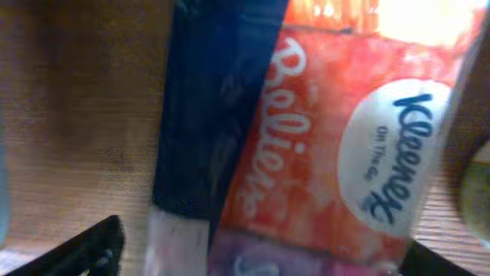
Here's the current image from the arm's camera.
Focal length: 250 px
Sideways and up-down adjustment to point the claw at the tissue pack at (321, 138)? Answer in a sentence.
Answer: The planar move that aligns the end effector with the tissue pack at (321, 138) is 2.0cm to the right and 4.6cm up.
